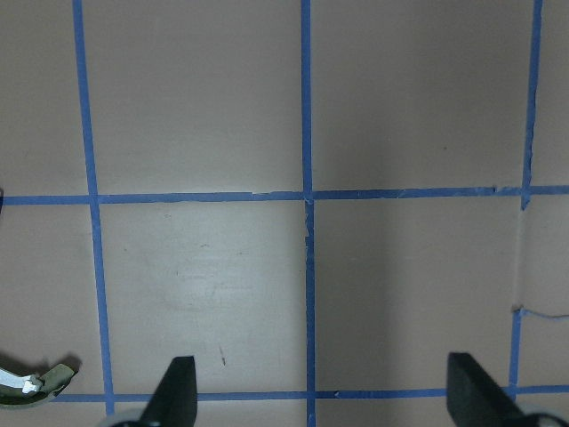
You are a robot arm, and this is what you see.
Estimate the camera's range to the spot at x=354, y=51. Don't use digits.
Forty-four centimetres.
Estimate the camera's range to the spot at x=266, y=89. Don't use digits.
Forty-four centimetres.
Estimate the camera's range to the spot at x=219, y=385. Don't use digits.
Forty-nine centimetres.
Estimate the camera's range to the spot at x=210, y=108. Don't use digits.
Forty-five centimetres.
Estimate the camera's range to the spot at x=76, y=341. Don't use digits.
Forty-eight centimetres.
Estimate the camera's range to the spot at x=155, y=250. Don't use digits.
Forty-seven centimetres.
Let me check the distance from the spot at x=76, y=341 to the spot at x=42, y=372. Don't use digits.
Six centimetres.
